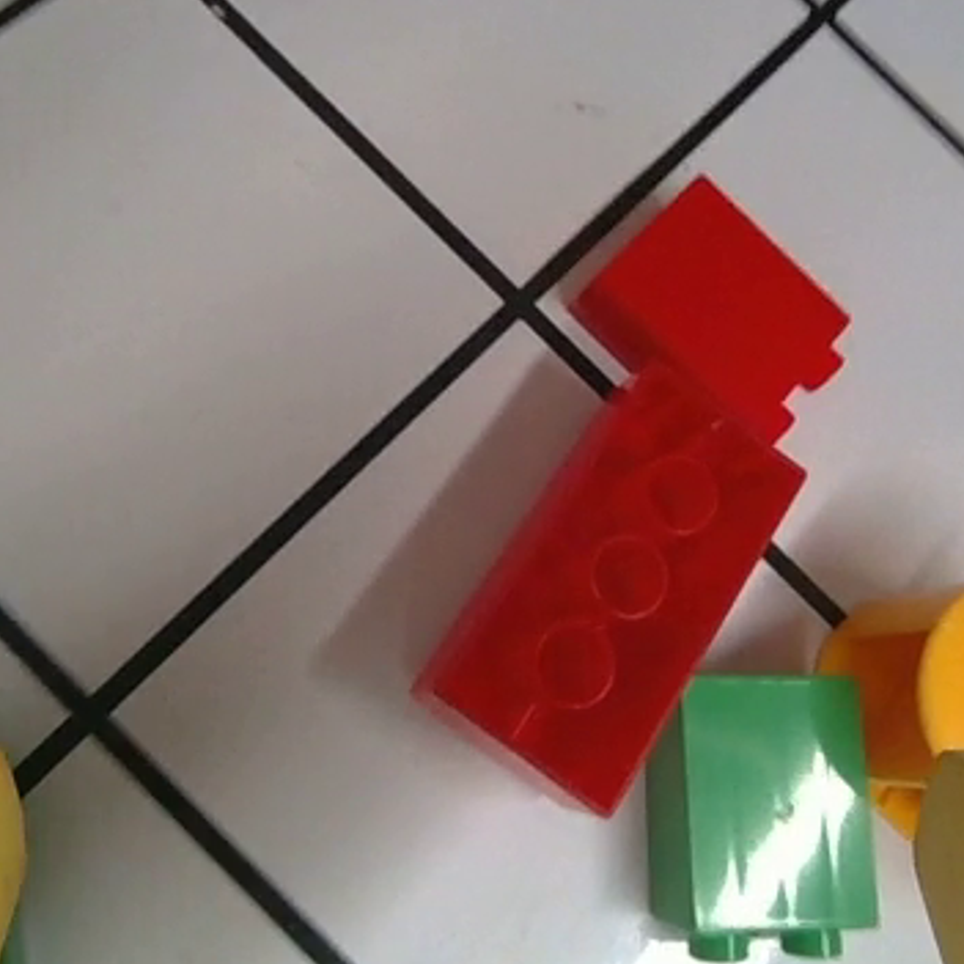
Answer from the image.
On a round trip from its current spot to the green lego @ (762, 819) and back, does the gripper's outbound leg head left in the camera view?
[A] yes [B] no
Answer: [B]
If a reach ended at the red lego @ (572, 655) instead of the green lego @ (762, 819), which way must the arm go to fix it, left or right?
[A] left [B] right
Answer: [B]
